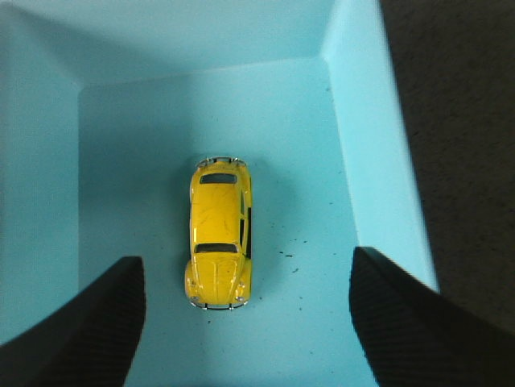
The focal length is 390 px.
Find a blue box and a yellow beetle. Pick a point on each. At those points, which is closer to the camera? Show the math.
Blue box: pixel (124, 92), depth ≈ 34.3 cm
Yellow beetle: pixel (219, 268), depth ≈ 26.1 cm
Comparison: 26.1 < 34.3
Closer: yellow beetle
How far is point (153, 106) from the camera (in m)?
0.34
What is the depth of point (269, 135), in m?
0.33
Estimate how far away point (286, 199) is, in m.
0.31
